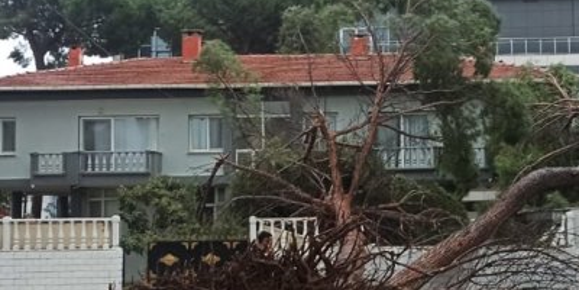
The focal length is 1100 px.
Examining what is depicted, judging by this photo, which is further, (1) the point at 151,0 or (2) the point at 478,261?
(1) the point at 151,0

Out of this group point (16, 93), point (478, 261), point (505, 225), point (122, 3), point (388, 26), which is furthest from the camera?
point (122, 3)

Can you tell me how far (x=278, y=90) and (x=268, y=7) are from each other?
16.2m

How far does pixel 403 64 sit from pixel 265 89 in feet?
35.7

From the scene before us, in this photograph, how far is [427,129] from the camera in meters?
27.7

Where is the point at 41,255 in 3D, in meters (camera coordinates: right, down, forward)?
(-4.67, 2.09, 21.03)

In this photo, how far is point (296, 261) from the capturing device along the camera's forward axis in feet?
29.6

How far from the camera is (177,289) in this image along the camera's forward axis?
9.28 m

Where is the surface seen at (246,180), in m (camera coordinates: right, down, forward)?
(-0.84, 0.70, 21.89)

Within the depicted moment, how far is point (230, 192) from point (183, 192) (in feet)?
20.8

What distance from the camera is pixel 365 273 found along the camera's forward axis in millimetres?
10085

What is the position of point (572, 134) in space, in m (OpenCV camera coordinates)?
(5.88, -0.23, 22.64)

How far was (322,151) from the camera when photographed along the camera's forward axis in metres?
20.7

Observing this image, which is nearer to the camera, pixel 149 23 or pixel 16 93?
pixel 16 93

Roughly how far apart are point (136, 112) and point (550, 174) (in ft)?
66.9

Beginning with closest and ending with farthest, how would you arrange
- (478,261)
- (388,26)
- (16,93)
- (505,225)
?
(478,261)
(505,225)
(388,26)
(16,93)

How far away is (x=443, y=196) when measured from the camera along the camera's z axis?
23.1 meters

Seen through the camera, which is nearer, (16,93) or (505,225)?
(505,225)

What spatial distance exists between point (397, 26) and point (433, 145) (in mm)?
6101

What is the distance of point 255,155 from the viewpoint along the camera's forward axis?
71.3 feet

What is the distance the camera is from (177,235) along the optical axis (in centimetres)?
2279

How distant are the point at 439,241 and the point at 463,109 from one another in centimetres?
876

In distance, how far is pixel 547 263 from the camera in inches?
598
